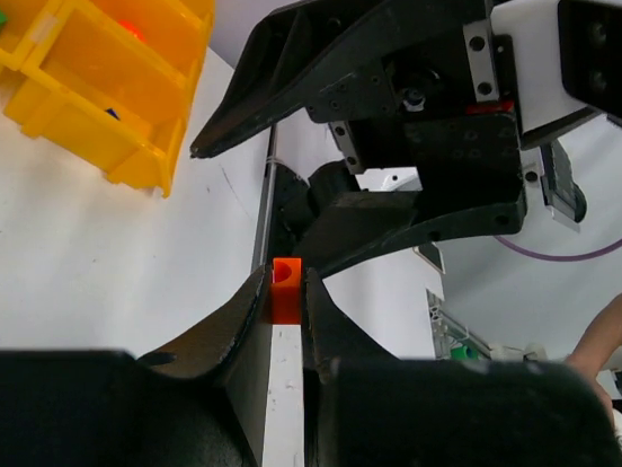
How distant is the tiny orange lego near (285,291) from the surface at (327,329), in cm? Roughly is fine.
5 cm

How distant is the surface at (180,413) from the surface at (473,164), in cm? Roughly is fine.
19 cm

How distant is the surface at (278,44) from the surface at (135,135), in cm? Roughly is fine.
27 cm

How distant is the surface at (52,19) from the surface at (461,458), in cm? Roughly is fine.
48 cm

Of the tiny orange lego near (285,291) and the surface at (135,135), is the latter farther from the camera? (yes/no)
yes

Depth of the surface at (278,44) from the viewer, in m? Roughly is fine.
0.20 m

